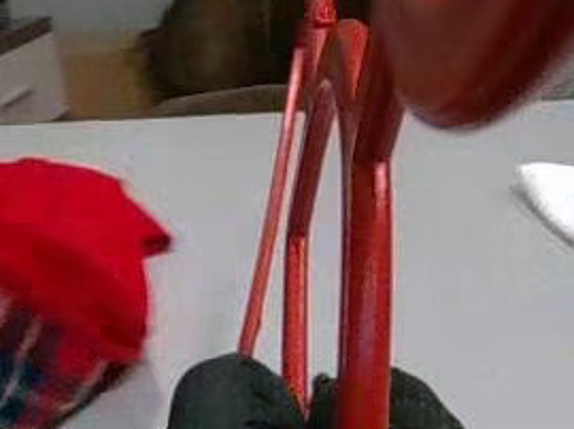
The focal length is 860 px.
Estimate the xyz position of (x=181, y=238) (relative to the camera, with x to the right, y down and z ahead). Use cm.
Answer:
(-5.6, 1.3, 45.9)

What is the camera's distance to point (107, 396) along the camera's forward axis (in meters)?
0.317

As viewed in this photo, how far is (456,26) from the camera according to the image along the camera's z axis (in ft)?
0.223

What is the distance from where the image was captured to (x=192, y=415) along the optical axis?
2.94 inches

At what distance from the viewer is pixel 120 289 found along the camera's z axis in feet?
0.977

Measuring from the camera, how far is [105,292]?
0.949ft

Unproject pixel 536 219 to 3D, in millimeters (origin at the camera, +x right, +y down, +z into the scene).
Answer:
(125, 4, 447)

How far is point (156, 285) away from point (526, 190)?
204 mm

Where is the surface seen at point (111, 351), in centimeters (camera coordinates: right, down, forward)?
(-6.1, 4.7, 29.5)

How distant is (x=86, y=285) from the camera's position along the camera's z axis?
0.281 metres

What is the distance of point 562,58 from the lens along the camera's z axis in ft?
0.222

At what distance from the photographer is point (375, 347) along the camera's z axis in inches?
2.69

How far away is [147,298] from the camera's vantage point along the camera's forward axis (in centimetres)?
37.6
